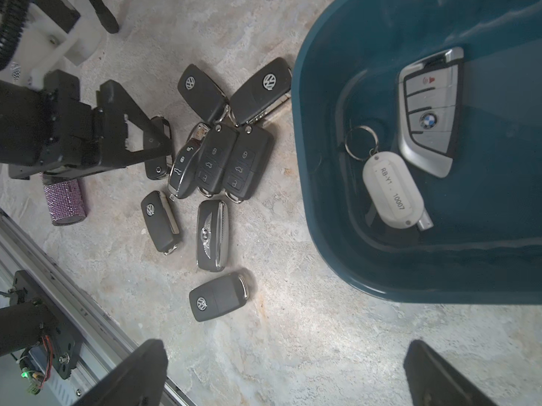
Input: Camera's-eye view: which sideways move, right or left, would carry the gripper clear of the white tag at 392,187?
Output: left
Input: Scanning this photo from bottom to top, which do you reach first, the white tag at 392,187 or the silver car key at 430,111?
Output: the white tag
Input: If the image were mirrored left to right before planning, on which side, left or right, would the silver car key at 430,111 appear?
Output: left
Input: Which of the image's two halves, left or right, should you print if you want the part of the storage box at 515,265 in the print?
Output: right
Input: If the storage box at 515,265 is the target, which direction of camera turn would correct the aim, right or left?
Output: right
